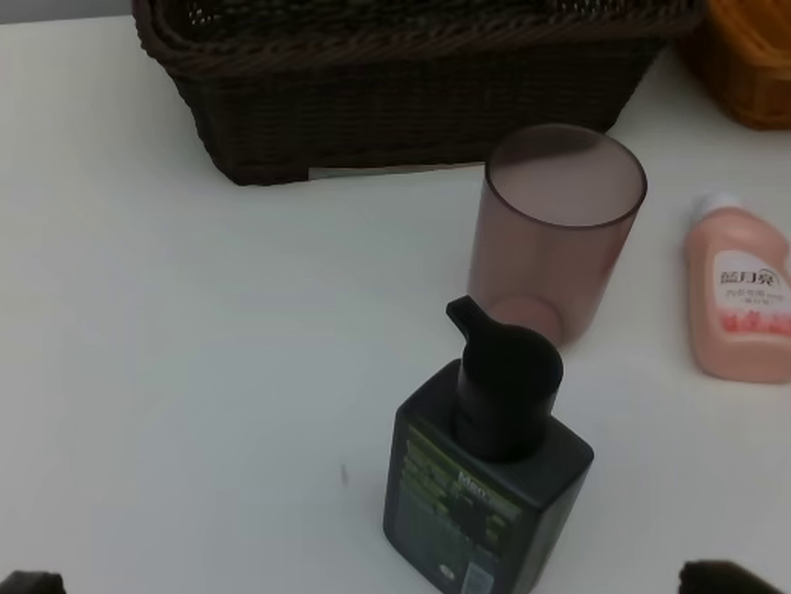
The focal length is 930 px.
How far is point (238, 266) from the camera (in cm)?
53.0
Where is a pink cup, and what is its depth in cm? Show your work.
Pixel: (558, 231)
Edges: (481, 198), (618, 257)
Span in pixels = √((618 - 481)² + (257 - 198)²) = 149 px
True span ≈ 6.9 cm
Distance = focal length × true span / span in pixels = 930 × 6.9 / 149 = 43.1 cm
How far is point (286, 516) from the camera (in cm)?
43.0
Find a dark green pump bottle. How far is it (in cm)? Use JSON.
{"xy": [486, 472], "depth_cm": 31.6}
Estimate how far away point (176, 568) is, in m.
0.413
